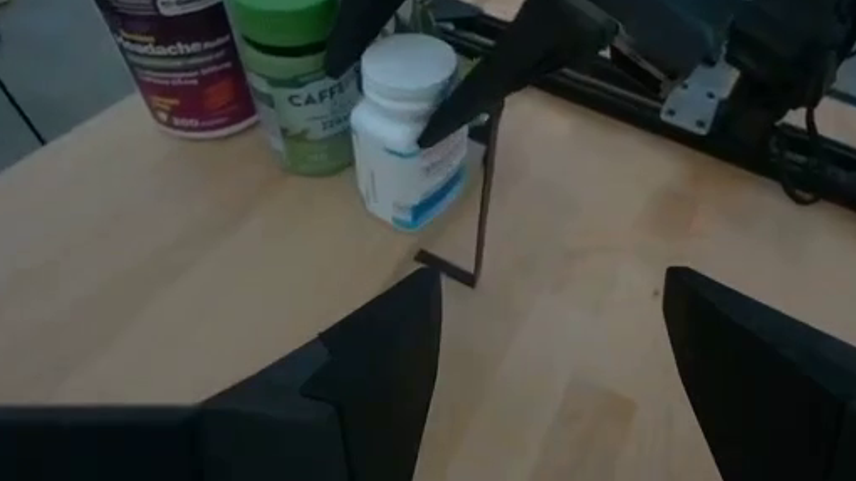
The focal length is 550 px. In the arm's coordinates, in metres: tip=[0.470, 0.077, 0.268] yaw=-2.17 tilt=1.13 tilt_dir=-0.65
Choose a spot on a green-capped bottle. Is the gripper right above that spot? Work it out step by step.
Green-capped bottle: at (291, 61)
Spot straight below the gripper: below the image
Error right in the image ≈ -0.098 m
Error up in the image ≈ 0.142 m
Image right, in the arm's axes = (cos(yaw), sin(yaw)) = (cos(-2.17), sin(-2.17)) = (-0.564, -0.826)
Image up, in the arm's axes = (-sin(yaw), cos(yaw)) = (0.826, -0.564)
Move = error right × image right + error up × image up = -0.098 × (-0.564, -0.826) + 0.142 × (0.826, -0.564) = (0.173, 0.001) m
New position = tip + move = (0.470, 0.077) + (0.173, 0.001) = (0.643, 0.078) m
Distance to move = √(0.173² + 0.001²) = 0.173 m
Lined up (within 0.02 m)? 0.173 ≥ 0.02, so no
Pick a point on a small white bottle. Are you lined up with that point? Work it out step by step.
Small white bottle: at (410, 144)
Spot straight below the gripper: below the image
Error right in the image ≈ -0.045 m
Error up in the image ≈ 0.118 m
Image right, in the arm's axes = (cos(yaw), sin(yaw)) = (cos(-2.17), sin(-2.17)) = (-0.564, -0.826)
Image up, in the arm's axes = (-sin(yaw), cos(yaw)) = (0.826, -0.564)
Move = error right × image right + error up × image up = -0.045 × (-0.564, -0.826) + 0.118 × (0.826, -0.564) = (0.123, -0.029) m
New position = tip + move = (0.470, 0.077) + (0.123, -0.029) = (0.593, 0.048) m
Distance to move = √(0.123² + (-0.029)²) = 0.126 m
Lined up (within 0.02 m)? 0.126 ≥ 0.02, so no
